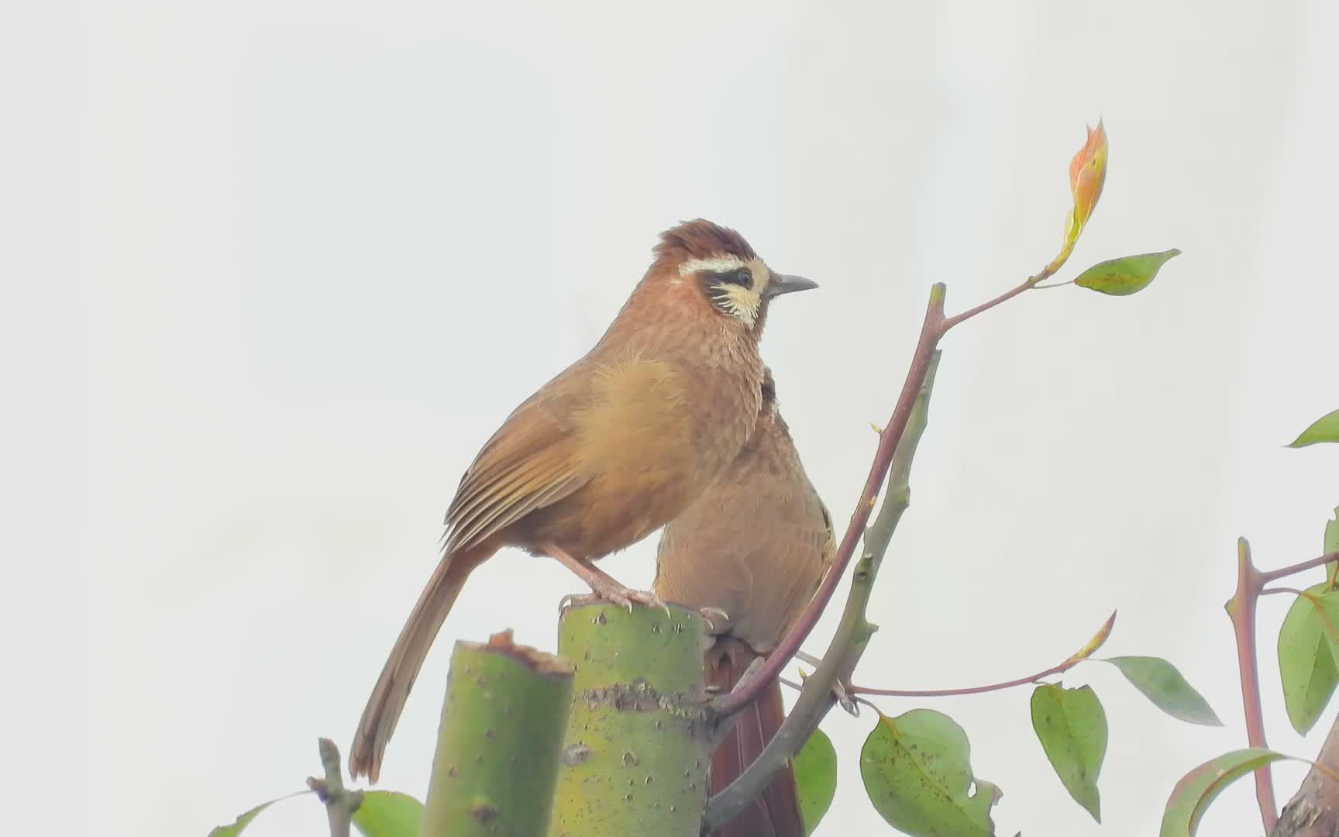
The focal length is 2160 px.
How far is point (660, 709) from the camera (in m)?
0.505
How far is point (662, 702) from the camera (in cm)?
50.6
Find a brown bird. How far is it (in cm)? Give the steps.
Position in the image: (607, 441)
Edges: (349, 766), (763, 264)
Apparent span = √((763 − 349)² + (766 − 264)²) = 651 px
True span ≈ 22.0 cm
Distance = focal length × true span ÷ apparent span = 2160 × 22.0 ÷ 651 = 73.0 cm
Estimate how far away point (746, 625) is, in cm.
79.3
